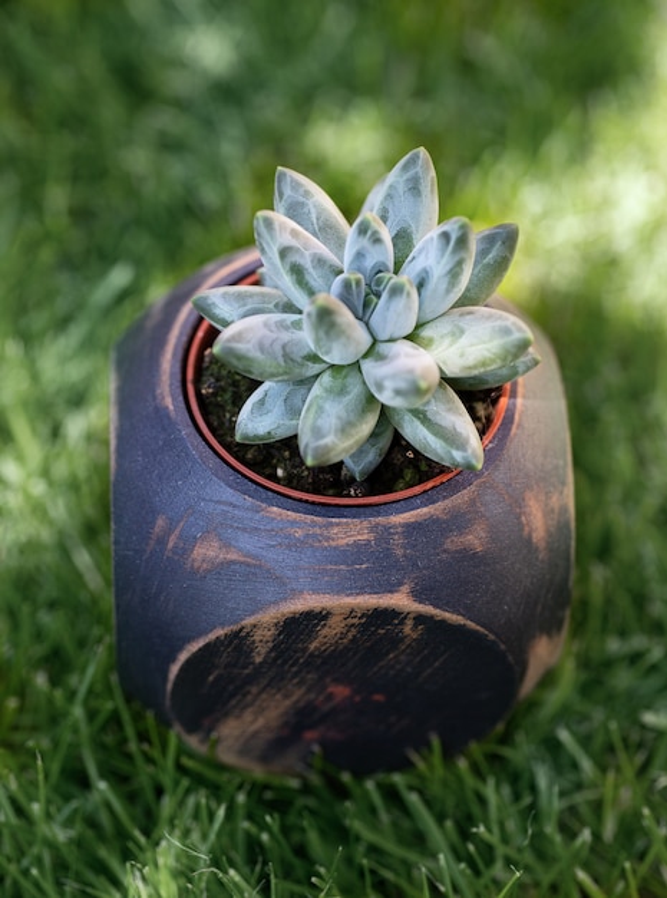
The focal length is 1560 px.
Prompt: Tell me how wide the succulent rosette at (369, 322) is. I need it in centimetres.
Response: That'd be about 5.6 centimetres.

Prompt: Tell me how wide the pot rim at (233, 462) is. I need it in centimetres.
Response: That'd be about 5.8 centimetres.

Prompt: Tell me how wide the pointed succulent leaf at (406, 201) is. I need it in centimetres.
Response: That'd be about 1.2 centimetres.

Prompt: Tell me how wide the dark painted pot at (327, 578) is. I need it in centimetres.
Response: That'd be about 8.3 centimetres.

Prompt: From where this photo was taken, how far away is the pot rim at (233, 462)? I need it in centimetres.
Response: The pot rim at (233, 462) sits about 27.4 centimetres away.

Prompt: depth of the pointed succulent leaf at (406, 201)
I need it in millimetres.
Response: Around 273 millimetres.

